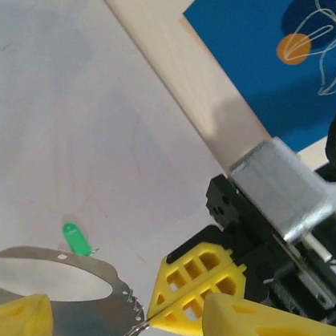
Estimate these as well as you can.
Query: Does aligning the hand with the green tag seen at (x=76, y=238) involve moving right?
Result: nope
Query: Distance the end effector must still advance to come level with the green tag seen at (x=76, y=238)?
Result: about 0.239 metres
